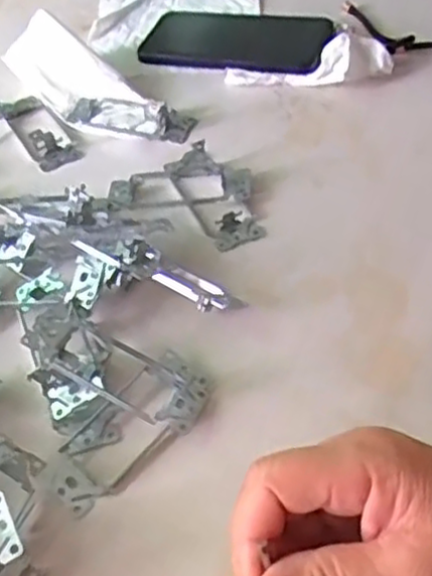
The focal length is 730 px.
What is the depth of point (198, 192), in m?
0.52
